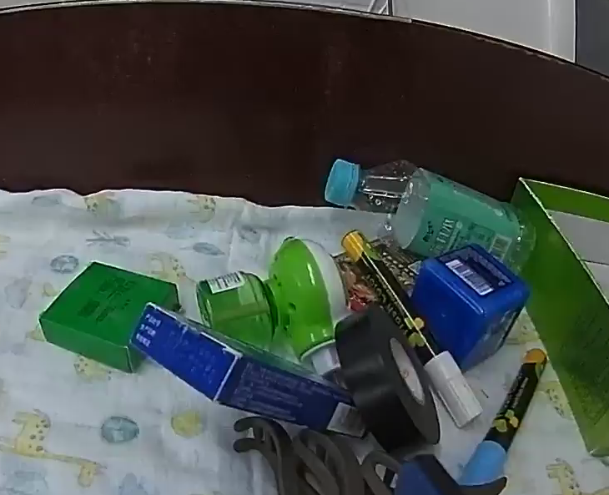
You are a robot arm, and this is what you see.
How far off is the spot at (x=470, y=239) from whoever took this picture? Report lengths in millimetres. Roughly 334 mm from the viewpoint.
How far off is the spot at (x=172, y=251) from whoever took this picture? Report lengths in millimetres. Roughly 339 mm from the viewpoint.
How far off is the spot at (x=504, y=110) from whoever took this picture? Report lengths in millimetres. Roughly 351 mm from the viewpoint.
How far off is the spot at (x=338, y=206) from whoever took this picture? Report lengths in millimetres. Roughly 377 mm from the viewpoint.
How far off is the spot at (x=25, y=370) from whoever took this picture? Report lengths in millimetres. Roughly 238 mm from the viewpoint.
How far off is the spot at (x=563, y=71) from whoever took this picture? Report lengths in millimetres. Roughly 338 mm from the viewpoint.
